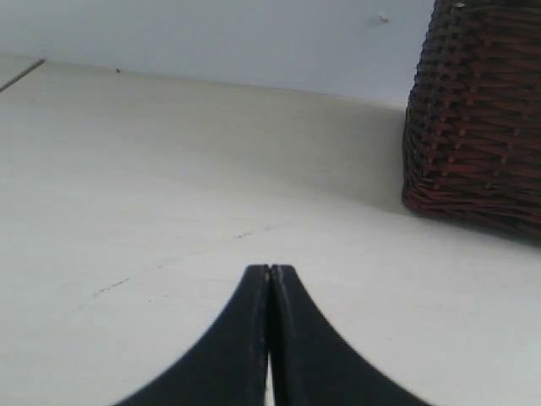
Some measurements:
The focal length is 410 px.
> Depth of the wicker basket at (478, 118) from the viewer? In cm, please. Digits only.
37.4
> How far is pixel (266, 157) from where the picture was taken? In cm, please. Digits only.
50.3
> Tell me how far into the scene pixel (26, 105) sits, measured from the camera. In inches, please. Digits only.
22.3
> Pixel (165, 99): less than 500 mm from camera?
no
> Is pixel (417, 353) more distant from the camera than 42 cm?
no
